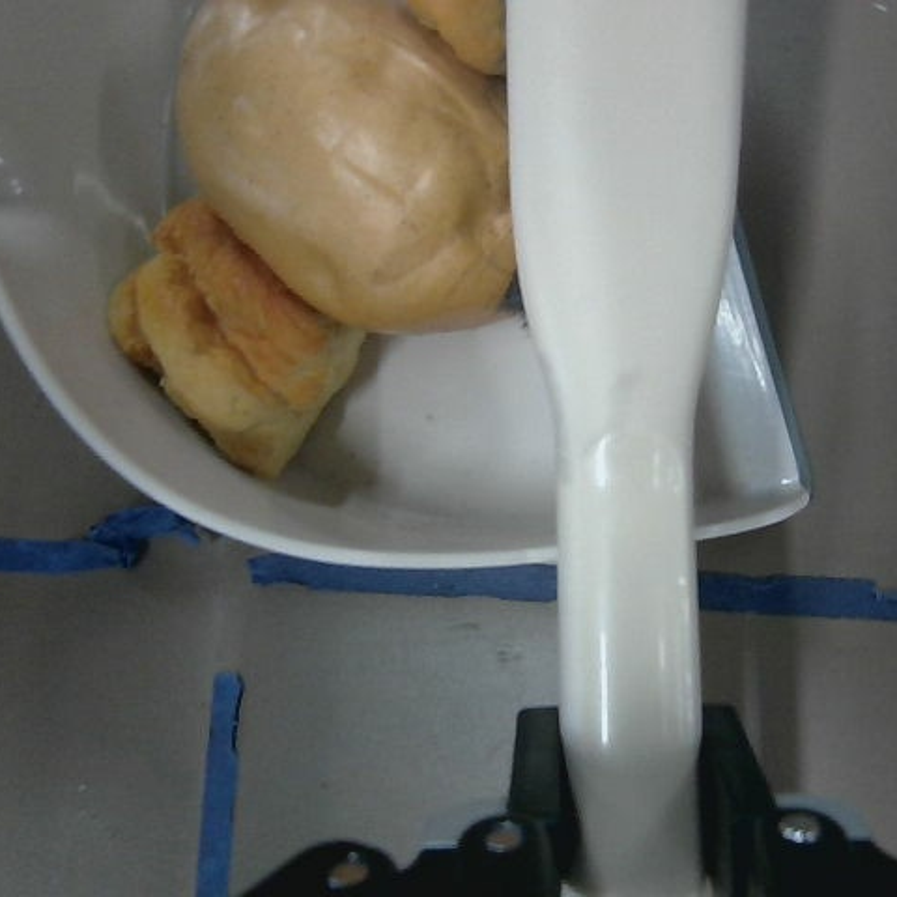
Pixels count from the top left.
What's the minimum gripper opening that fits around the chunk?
4.0 cm

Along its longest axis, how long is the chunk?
5.7 cm

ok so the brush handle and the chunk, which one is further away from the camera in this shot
The chunk

